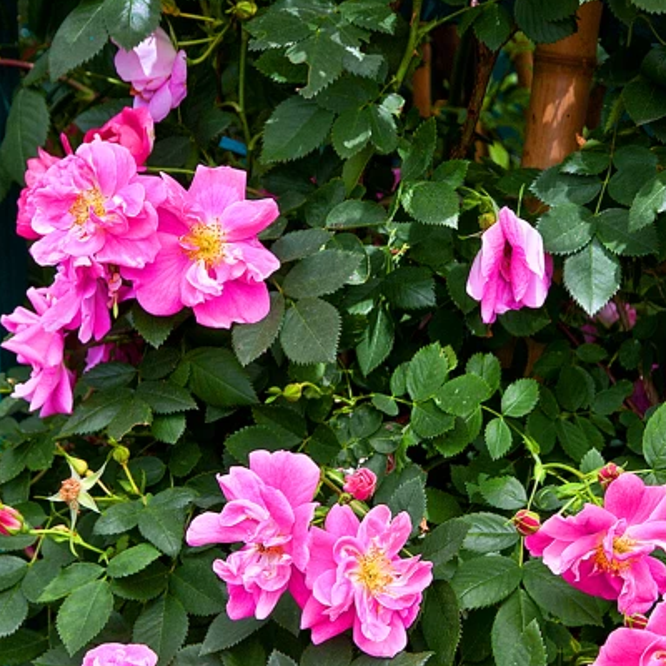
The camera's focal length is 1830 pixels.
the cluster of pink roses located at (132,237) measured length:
0.25 m.
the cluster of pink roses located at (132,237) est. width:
0.18 m.
